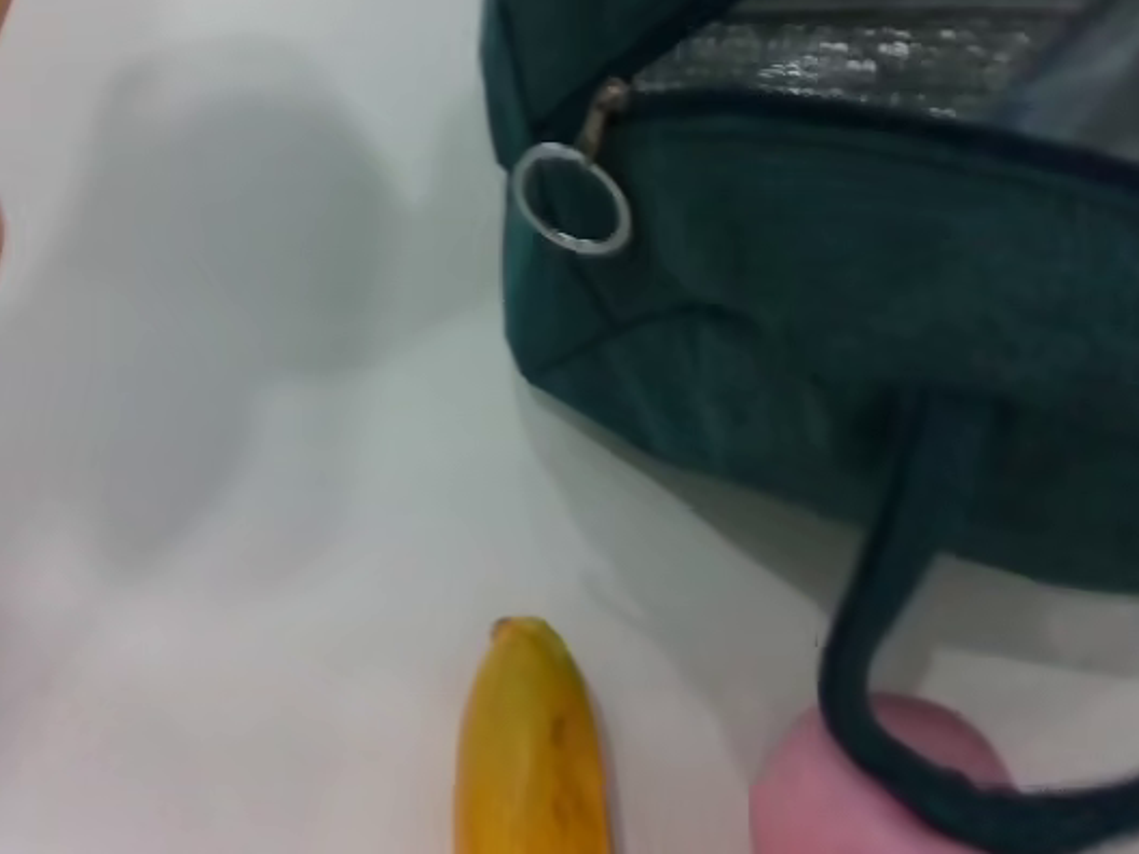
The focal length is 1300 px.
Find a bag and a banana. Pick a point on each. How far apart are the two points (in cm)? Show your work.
Bag: pixel (874, 240), depth ≈ 23.8 cm
Banana: pixel (529, 773), depth ≈ 30.6 cm
Gap across the image ≈ 13.5 cm
Depth gap = 30.6 − 23.8 = 6.8 cm
Distance = √(gap across the image² + depth gap²) = √(13.5² + 6.8²) = 15.1 cm
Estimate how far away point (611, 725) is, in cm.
35.0
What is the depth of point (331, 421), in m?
0.385
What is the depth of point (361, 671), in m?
0.348
